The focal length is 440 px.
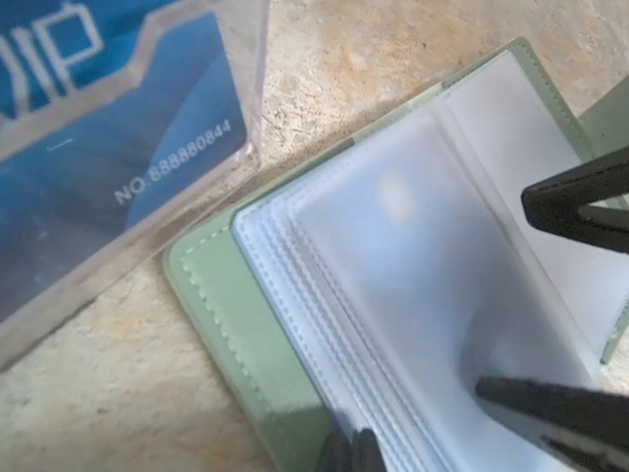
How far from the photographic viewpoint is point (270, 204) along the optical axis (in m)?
0.10

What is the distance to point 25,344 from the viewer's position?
0.277ft

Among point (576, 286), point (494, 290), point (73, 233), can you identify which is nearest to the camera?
point (73, 233)

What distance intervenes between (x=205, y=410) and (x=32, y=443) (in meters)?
0.03

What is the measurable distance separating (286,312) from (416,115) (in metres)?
0.07

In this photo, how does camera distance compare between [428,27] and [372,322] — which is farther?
[428,27]

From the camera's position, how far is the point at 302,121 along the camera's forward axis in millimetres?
121

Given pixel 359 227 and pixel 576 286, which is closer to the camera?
pixel 359 227

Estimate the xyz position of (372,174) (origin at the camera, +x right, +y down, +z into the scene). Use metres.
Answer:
(0.015, -0.015, 0.112)

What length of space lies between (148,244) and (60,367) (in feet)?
0.08

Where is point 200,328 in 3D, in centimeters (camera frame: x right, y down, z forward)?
(-2.2, 1.7, 9.1)

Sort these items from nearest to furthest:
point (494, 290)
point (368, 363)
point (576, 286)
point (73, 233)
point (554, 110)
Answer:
1. point (73, 233)
2. point (368, 363)
3. point (494, 290)
4. point (576, 286)
5. point (554, 110)

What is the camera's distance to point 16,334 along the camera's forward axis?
82 mm

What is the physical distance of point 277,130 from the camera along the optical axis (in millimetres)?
117

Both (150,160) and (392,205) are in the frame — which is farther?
(392,205)

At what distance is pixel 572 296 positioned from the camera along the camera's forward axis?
0.14m

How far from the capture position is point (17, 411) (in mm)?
84

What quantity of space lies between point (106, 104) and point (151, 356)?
48mm

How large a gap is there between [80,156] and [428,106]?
94 mm

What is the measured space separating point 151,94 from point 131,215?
22 millimetres

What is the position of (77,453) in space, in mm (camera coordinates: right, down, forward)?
(-42, 36, 86)

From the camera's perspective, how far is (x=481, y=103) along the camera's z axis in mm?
142

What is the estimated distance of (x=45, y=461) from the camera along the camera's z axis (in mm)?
84
